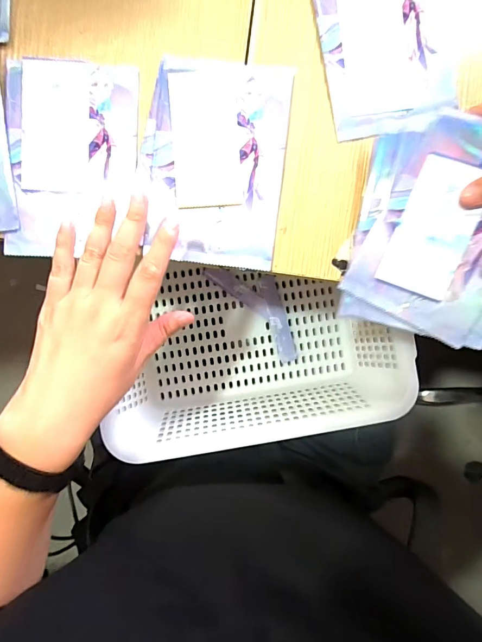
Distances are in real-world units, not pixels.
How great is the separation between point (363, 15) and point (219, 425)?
0.437m

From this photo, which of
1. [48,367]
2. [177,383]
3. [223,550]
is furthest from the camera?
[177,383]

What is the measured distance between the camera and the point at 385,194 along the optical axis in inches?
13.67

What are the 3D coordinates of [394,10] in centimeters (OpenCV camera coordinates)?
(14.4, -29.2, 35.2)

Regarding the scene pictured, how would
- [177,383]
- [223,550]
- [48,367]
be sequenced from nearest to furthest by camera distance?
1. [48,367]
2. [223,550]
3. [177,383]

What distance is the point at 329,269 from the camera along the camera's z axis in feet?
1.181

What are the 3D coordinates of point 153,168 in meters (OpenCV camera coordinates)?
(-0.081, -0.140, 0.345)

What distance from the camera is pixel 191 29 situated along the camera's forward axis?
35.0cm

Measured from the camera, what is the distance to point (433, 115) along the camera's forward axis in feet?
1.097

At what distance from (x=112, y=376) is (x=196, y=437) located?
0.155m

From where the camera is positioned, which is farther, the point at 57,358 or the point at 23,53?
the point at 23,53

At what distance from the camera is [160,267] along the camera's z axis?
11.75 inches

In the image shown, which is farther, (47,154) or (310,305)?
(310,305)

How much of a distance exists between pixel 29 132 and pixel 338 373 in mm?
440

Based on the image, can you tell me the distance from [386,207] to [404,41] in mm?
161

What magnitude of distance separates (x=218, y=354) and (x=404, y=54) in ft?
1.254

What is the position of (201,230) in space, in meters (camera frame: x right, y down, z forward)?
(-0.037, -0.084, 0.347)

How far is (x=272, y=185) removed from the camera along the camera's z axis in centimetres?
34.8

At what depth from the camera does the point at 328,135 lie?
0.357m

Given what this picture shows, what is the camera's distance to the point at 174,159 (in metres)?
0.342

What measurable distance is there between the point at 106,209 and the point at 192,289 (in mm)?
215

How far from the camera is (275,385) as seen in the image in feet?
1.663

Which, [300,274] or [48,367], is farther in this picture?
[300,274]
